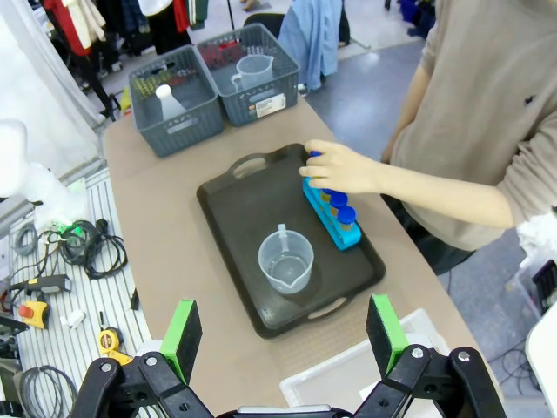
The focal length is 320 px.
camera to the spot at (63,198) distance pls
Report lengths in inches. The spot at (63,198) sits about 33.0 in away.
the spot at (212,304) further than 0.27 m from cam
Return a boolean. true
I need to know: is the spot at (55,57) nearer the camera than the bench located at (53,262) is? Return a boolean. false
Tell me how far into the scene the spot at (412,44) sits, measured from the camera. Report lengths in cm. Approximately 239.4 cm.
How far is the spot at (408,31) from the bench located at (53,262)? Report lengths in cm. About 319.0 cm.
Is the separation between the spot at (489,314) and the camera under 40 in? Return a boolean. false
